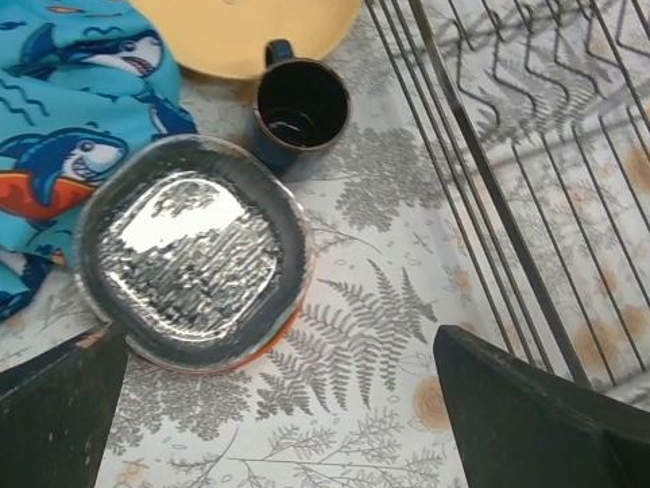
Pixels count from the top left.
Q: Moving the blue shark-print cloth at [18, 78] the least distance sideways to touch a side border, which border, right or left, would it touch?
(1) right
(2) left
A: (2)
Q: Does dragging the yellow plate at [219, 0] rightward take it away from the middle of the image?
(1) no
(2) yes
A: (1)
